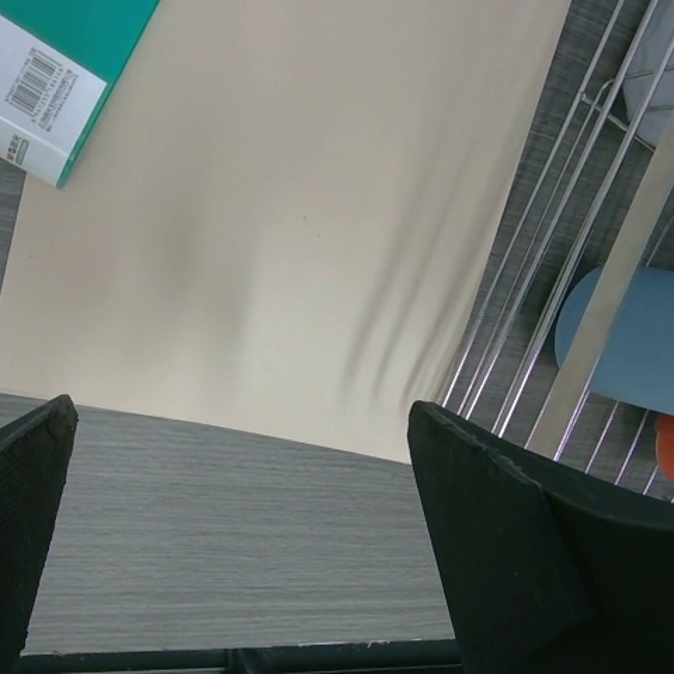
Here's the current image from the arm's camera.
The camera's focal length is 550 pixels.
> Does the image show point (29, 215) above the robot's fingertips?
yep
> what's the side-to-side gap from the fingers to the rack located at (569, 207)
right by 19.3 cm
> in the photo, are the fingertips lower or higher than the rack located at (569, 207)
lower
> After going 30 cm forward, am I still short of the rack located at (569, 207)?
nope
